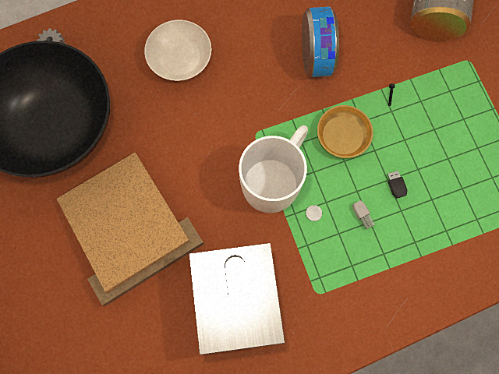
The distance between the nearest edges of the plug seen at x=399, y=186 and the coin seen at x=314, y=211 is 91 millimeters.
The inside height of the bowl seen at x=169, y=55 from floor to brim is 18 millimeters.
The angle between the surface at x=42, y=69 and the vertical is 38°.
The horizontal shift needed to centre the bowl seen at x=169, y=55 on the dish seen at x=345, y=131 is 241 millimeters.
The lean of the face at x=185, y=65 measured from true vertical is 90°.
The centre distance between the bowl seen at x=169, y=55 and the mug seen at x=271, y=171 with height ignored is 214 millimeters.
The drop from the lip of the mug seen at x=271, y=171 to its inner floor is 77 millimeters.
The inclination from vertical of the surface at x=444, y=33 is 0°.
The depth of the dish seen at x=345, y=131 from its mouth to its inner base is 14 millimeters.
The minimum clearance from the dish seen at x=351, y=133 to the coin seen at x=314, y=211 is 66 millimeters.
